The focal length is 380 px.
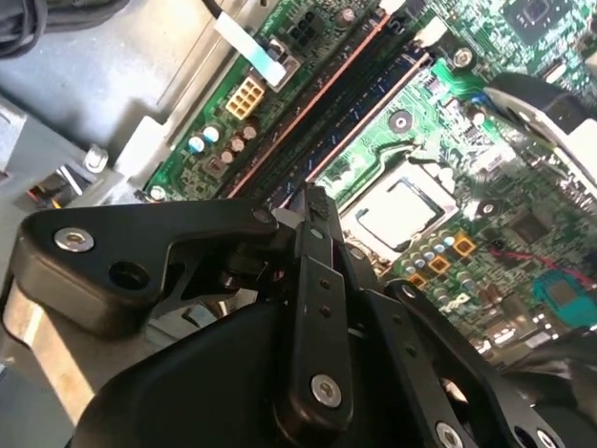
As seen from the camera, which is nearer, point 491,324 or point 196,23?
point 196,23

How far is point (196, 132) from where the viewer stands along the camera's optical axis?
0.647ft

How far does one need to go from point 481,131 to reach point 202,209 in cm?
15.8

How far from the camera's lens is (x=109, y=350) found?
0.219ft

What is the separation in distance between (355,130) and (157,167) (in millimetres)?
119

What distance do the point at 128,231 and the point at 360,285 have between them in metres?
0.062

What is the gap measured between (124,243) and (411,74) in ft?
0.425

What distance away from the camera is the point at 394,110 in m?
0.189

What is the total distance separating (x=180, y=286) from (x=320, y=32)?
0.421 ft

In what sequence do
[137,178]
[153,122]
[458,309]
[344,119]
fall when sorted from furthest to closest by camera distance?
[458,309]
[137,178]
[153,122]
[344,119]

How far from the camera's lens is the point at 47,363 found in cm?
6.7

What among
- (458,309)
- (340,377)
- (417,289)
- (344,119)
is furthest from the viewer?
(458,309)

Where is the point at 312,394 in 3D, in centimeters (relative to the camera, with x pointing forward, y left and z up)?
(6.1, -0.2, -2.8)

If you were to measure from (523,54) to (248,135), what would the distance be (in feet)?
0.442

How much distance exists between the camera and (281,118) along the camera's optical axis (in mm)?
186

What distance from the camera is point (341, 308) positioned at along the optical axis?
8.6 centimetres

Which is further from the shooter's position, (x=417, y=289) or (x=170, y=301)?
(x=417, y=289)

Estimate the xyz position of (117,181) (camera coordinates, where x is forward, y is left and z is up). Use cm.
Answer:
(21.5, 10.3, 2.4)

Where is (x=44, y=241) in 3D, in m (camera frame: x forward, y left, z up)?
(0.067, 0.045, -0.003)

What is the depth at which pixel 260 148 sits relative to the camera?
182mm

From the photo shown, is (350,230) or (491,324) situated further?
(491,324)

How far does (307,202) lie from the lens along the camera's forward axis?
0.464ft

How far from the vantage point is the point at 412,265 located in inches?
9.26
